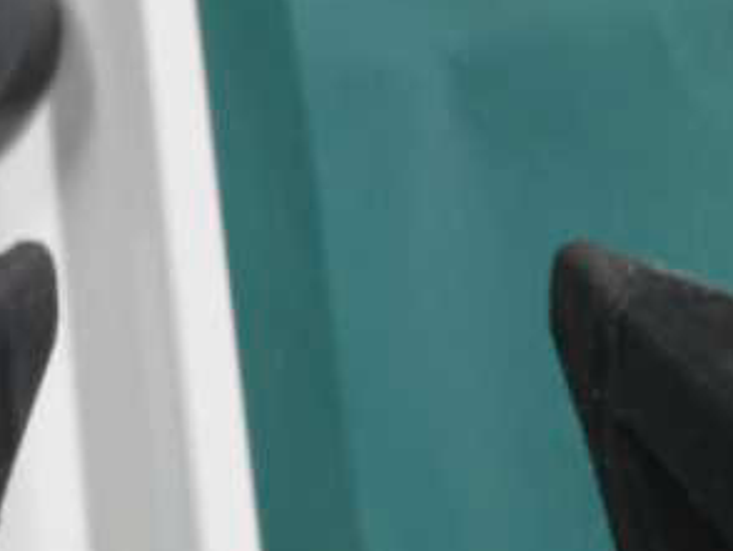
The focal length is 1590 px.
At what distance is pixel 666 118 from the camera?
0.319 m

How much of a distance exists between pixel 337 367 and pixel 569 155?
0.062 meters

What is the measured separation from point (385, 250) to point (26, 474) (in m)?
0.084

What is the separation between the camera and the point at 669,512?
0.457 ft

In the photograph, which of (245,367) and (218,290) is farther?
(245,367)

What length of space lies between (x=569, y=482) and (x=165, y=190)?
9.4 centimetres

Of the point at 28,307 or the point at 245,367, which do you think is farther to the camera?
the point at 245,367

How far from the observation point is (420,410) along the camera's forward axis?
31.3cm

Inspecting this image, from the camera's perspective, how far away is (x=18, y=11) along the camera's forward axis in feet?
1.041

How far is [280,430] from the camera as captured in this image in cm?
31.5

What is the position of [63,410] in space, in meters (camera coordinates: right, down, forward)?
(-0.060, 0.027, 0.320)

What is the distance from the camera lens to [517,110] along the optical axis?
0.324 meters

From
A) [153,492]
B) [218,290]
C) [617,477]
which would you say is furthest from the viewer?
[153,492]

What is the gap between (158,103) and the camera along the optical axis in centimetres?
28.8

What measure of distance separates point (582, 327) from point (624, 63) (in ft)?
0.590

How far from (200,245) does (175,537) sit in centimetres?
5.5

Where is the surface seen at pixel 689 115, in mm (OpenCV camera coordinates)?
(63, -31, 319)

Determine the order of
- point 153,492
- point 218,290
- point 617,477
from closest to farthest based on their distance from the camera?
1. point 617,477
2. point 218,290
3. point 153,492

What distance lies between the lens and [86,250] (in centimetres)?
32.5

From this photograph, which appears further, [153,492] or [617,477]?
[153,492]

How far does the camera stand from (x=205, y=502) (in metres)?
0.271

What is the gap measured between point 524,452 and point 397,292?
0.039m

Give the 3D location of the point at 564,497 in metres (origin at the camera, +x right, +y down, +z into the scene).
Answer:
(0.037, 0.041, 0.306)
